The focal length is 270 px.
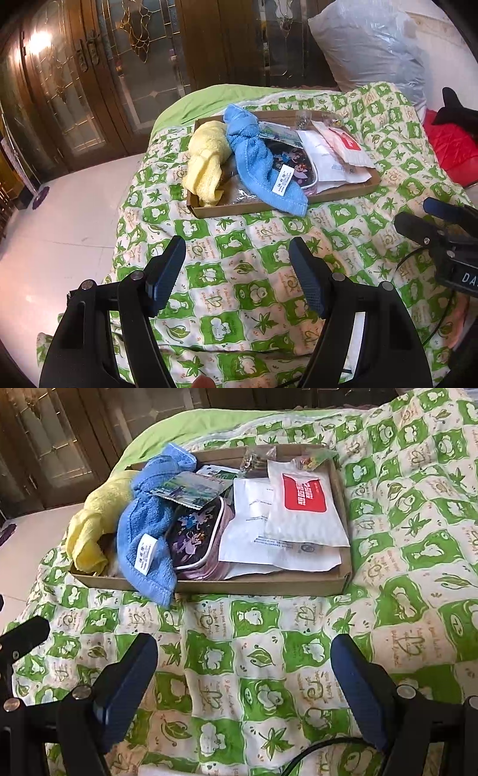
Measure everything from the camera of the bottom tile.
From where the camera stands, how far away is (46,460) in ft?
4.126

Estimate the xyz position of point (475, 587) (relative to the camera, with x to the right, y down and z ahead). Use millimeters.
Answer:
(146, 7, 120)

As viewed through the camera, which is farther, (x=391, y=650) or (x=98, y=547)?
(x=98, y=547)

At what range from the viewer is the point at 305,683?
0.192m

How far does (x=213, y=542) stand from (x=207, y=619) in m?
0.072

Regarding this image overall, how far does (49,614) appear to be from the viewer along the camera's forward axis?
26.9cm

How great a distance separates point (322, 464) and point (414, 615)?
214 millimetres

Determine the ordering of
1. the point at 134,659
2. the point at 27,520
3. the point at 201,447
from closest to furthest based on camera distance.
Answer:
the point at 134,659 → the point at 201,447 → the point at 27,520

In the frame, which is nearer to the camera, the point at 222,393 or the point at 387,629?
the point at 387,629

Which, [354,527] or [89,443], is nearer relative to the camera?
[354,527]

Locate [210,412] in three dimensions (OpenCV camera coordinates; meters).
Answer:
(-0.054, -0.312, 0.429)

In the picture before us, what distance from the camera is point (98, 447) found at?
118.1 centimetres

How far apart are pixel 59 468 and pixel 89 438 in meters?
0.372

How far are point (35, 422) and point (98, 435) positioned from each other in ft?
1.638

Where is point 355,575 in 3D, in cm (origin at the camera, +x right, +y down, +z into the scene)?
(9.9, -0.4, 21.7)

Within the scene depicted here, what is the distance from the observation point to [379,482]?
269 millimetres

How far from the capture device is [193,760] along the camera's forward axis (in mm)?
171

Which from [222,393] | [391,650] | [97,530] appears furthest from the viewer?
[222,393]

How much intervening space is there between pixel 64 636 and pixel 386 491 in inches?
15.47

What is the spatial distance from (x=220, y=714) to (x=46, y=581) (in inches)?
11.78

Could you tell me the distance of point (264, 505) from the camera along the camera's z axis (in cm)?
26.7

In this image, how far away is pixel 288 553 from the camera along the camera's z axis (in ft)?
0.791

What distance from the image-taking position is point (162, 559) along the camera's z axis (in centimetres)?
24.5
